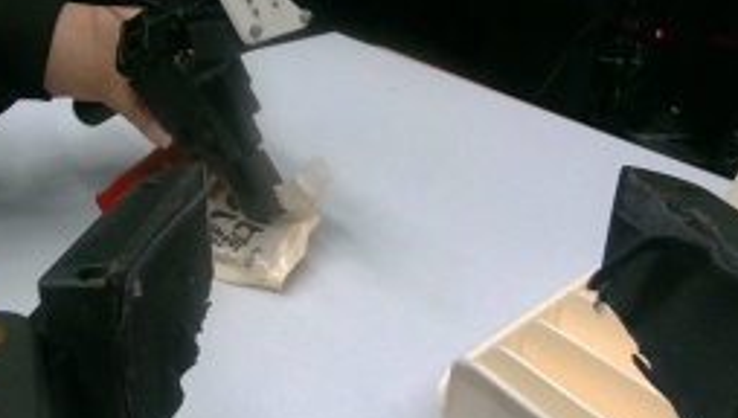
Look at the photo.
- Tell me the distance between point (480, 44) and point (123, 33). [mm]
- The distance is about 1377 mm.
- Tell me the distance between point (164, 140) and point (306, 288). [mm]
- The distance is about 119 mm.
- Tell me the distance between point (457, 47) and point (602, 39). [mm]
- The distance is about 461 mm.
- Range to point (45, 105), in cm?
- I'd say 56.5 cm.
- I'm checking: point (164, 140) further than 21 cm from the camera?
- Yes.
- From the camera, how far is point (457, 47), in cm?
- I'd estimate 165.6 cm.
